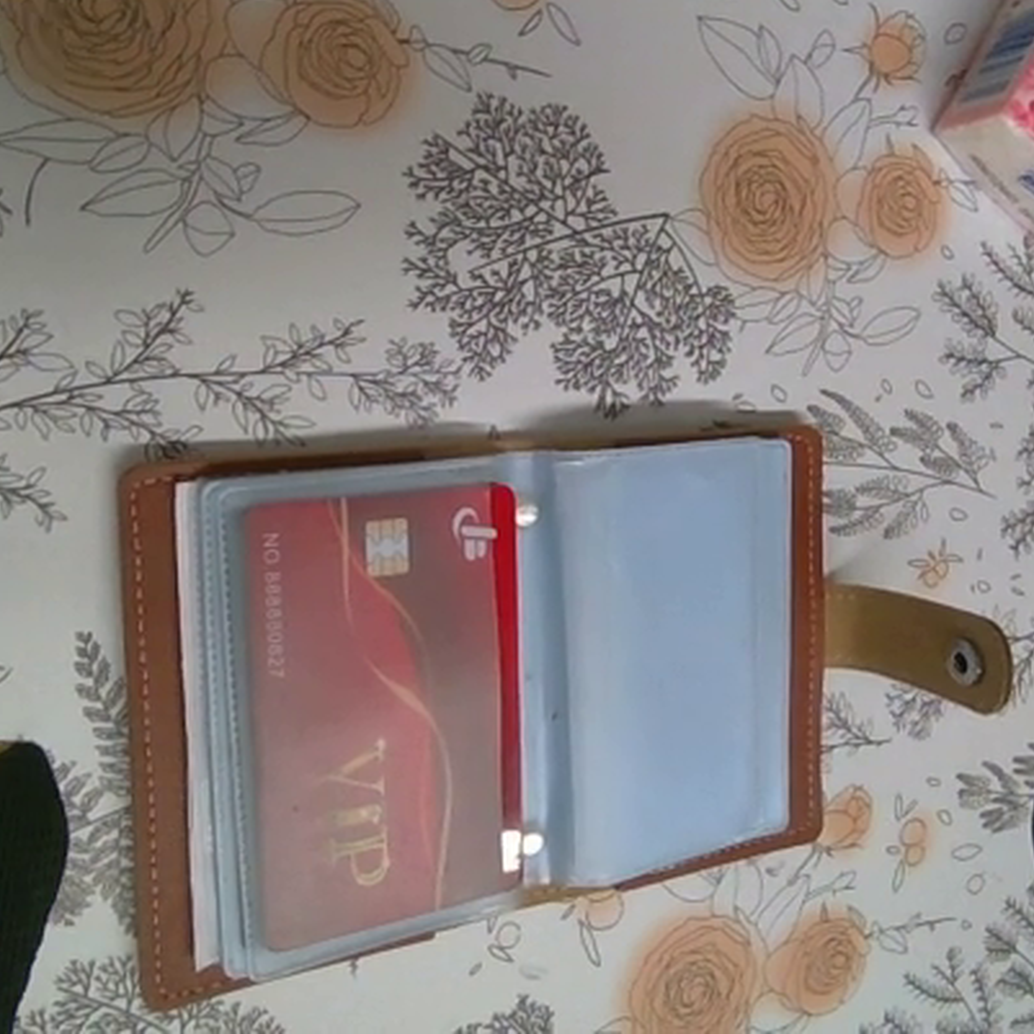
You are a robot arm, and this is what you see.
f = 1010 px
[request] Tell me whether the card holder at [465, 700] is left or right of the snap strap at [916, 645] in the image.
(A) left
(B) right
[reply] A
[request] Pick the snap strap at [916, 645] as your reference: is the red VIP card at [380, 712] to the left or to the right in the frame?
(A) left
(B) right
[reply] A
